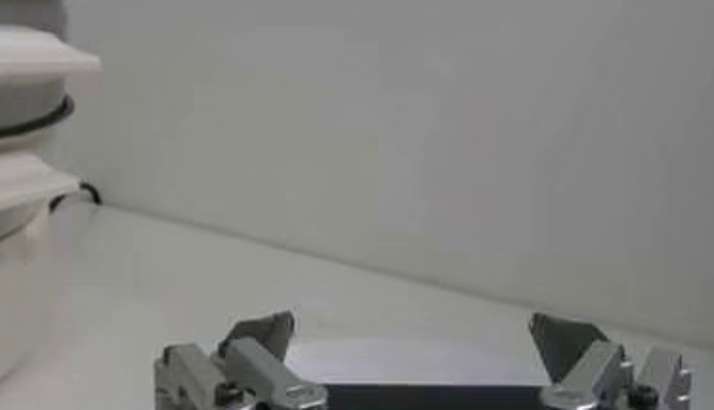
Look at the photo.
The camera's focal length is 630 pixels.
From where this photo was taken, how far away is the spot at pixel (x=338, y=96)? Answer in a sentence. The z-distance from the camera to the spot at pixel (x=338, y=96) is 552 millimetres.
Who's farther from the camera here, the spot at pixel (x=548, y=201) or the spot at pixel (x=266, y=227)? Answer in a sentence. Of the spot at pixel (x=548, y=201) and the spot at pixel (x=266, y=227), the one sitting further away is the spot at pixel (x=266, y=227).
The spot at pixel (x=663, y=151) — depth? Answer in a sentence. The distance from the camera to the spot at pixel (x=663, y=151) is 481 millimetres.
please estimate depth for the spot at pixel (x=260, y=279)
Answer in a sentence. The spot at pixel (x=260, y=279) appears at a camera distance of 534 millimetres.
What's the camera's distance to the spot at pixel (x=695, y=279)? Answer in a sentence. The spot at pixel (x=695, y=279) lies at roughly 500 millimetres from the camera.
Where along the depth axis is the spot at pixel (x=648, y=58), counting from the camera? Answer in a sentence. Looking through the camera, the spot at pixel (x=648, y=58) is about 466 millimetres away.
